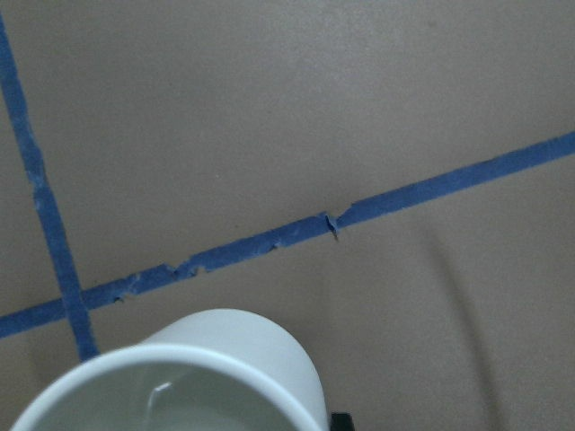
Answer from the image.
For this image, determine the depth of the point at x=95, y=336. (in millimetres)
190 millimetres
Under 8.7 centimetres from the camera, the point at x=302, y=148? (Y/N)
N
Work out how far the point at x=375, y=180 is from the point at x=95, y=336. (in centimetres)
14.7 centimetres
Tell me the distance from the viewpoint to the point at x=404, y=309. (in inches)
7.4 inches
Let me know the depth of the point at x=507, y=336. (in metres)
0.186 metres
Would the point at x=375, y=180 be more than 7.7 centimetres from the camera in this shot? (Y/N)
Y
